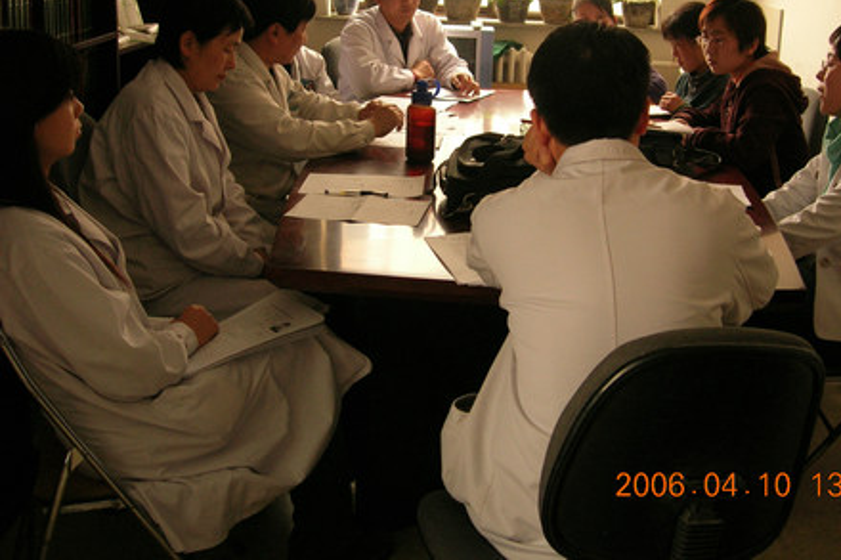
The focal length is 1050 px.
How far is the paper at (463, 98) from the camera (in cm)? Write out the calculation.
Edge pixels: (435, 95), (491, 95)
Physical size ≈ 21.3 cm
Apparent size = 491 - 435 = 56 px
Distance from the camera = focal length * physical size / apparent size = 1050 * 21.3 / 56 = 399.4 cm
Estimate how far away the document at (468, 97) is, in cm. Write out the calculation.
Edge pixels: (435, 96), (492, 95)
Physical size ≈ 21.4 cm
Apparent size = sqrt((492 - 435)^2 + (96 - 95)^2) = 57 px
Distance from the camera = focal length * physical size / apparent size = 1050 * 21.4 / 57 = 394.2 cm
